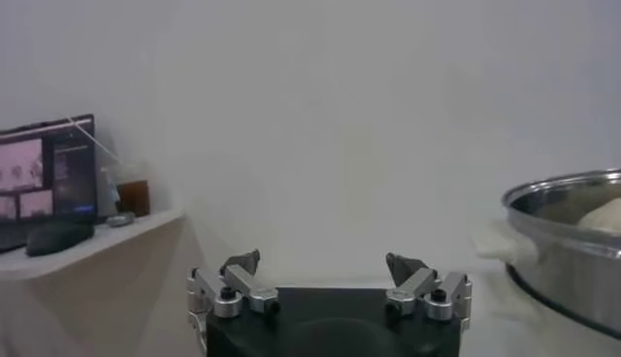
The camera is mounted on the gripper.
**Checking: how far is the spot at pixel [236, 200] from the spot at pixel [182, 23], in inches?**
It's about 16.3 inches.

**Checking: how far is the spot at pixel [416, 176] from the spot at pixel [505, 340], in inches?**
It's about 12.3 inches.

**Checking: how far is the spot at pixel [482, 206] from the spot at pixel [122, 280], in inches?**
It's about 34.6 inches.

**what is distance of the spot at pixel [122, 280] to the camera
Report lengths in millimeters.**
About 826 millimeters from the camera.

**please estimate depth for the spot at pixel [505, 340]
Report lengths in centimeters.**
It's about 43.6 centimeters away.

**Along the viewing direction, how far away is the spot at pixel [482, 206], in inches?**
I'd estimate 24.4 inches.

